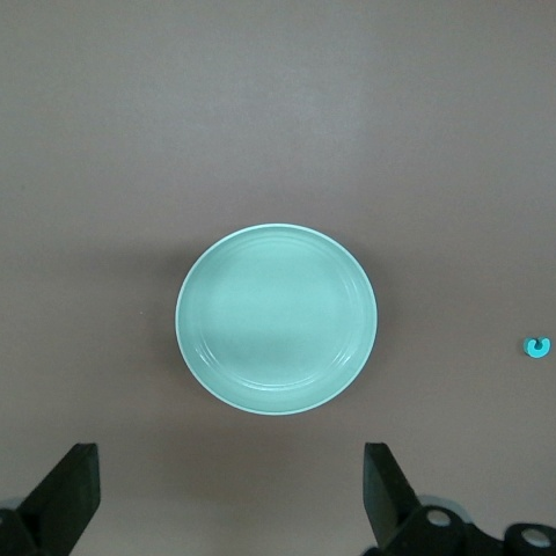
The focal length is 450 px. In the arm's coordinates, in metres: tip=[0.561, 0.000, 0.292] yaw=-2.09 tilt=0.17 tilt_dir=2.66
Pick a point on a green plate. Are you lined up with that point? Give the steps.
Green plate: at (276, 319)
Going straight down, the gripper lands at: (248, 268)
Error right in the picture ≈ 0.028 m
Error up in the picture ≈ -0.053 m
Picture right, in the arm's axes = (cos(yaw), sin(yaw)) = (cos(-2.09), sin(-2.09)) = (-0.496, -0.868)
Picture up, in the arm's axes = (-sin(yaw), cos(yaw)) = (0.868, -0.496)
Move = error right · picture right + error up · picture up = 0.028 · (-0.496, -0.868) + (-0.053) · (0.868, -0.496) = (-0.060, 0.002) m
New position = tip + move = (0.561, 0.000) + (-0.060, 0.002) = (0.501, 0.002) m
Distance to move = √((-0.060)² + 0.002²) = 0.060 m
Lined up (within 0.02 m)? 0.060 ≥ 0.02, so no
